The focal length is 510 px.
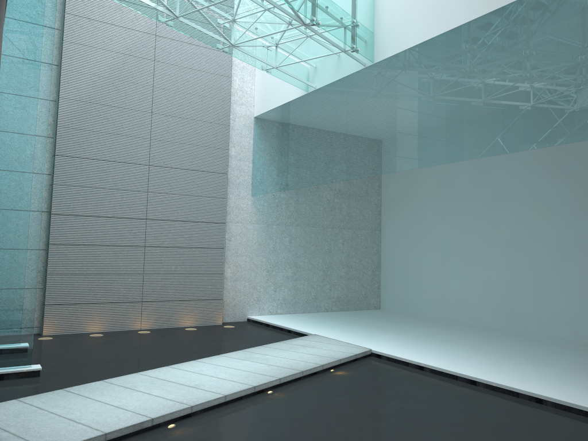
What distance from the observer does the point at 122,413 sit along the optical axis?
2.65 metres

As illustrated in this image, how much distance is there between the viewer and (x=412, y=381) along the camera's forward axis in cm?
369

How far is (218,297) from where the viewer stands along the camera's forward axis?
6.22m

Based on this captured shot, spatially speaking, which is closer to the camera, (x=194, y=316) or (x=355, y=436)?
(x=355, y=436)

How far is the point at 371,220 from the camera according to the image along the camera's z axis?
7855 millimetres

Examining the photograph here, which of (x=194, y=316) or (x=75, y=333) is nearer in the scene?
(x=75, y=333)

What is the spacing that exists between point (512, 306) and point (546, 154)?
1802mm

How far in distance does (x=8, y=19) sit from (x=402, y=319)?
5.42 m

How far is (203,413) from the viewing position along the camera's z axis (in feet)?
9.38

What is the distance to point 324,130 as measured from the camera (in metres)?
5.45

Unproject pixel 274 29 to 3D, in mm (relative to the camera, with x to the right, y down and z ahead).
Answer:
(-183, -1644, 4829)

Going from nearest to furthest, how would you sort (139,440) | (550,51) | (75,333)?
(139,440)
(550,51)
(75,333)

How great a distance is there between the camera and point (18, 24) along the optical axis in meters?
3.70

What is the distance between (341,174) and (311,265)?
2.39 meters

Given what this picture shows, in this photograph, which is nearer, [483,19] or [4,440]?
[4,440]

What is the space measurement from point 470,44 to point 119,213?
397 cm

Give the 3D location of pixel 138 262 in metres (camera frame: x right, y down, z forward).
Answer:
(-1.76, 0.67, 5.74)

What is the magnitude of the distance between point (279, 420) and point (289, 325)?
311 centimetres

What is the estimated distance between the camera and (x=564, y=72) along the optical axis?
3.24m

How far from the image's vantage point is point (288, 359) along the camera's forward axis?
4.05m

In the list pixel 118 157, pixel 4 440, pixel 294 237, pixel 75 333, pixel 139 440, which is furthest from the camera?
pixel 294 237

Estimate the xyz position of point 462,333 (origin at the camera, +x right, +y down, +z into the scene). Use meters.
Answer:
(1.87, 1.45, 5.64)

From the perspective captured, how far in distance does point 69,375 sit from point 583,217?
5.05 m
